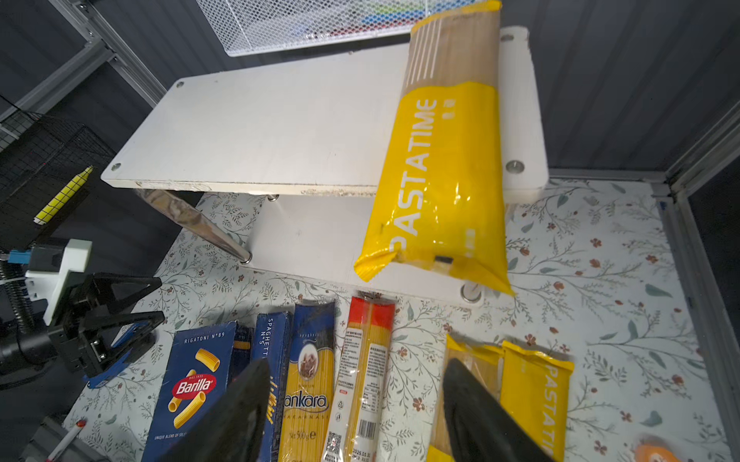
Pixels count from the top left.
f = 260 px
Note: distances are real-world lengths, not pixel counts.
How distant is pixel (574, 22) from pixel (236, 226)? Approx. 79 centimeters.
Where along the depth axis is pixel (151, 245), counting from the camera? Approx. 75 centimeters.
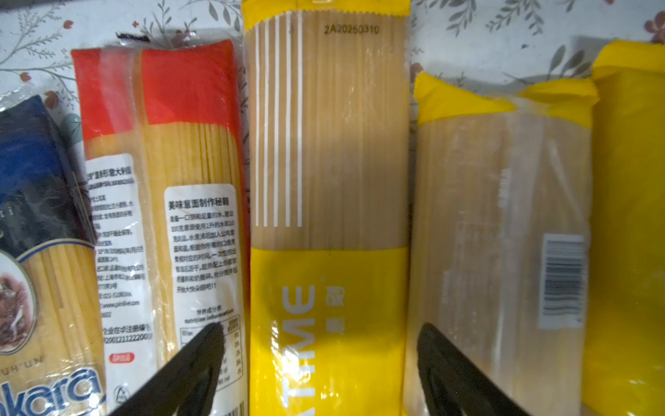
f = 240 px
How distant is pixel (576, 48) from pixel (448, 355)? Approx. 16 centimeters.
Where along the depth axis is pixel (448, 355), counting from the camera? Approx. 8 centimeters.
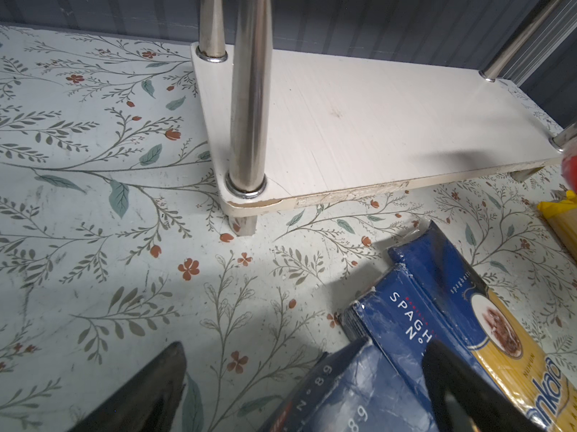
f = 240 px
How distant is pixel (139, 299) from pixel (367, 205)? Approx. 24 centimeters.
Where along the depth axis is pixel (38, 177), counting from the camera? Approx. 22 centimeters.
